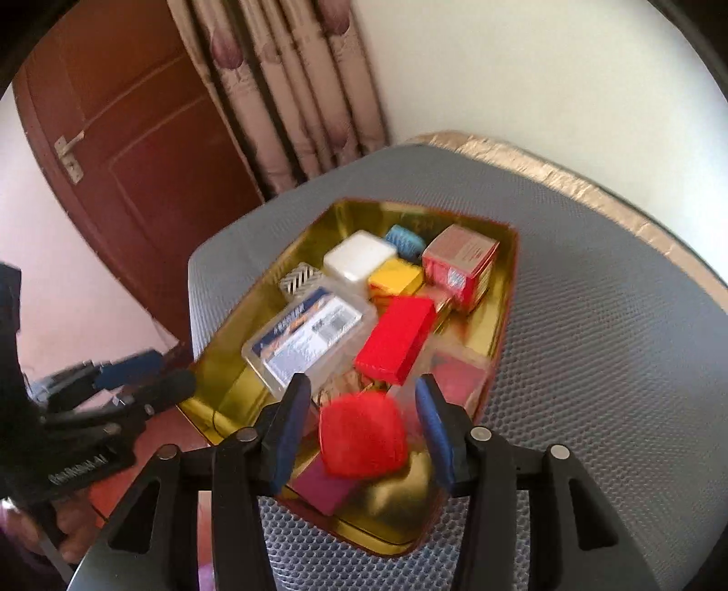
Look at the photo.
Operator: If I'm looking through this camera, how far away is the spot at (318,539) (inches)?
Robot: 5.4
Operator: Which one's nearer, the spot at (549,386) or the spot at (438,155)?
Robot: spot at (549,386)
Operator: how far apart the spot at (305,388) and the spot at (438,155)
Give it in inches.
Robot: 17.7
